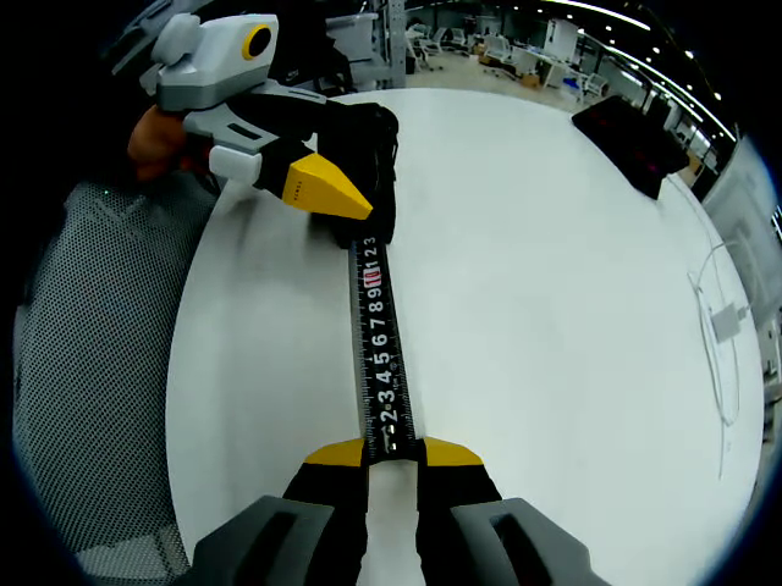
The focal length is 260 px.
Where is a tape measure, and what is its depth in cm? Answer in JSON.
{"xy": [389, 430], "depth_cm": 10.6}
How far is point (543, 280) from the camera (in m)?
0.155
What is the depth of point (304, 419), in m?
0.127
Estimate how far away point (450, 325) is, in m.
0.146
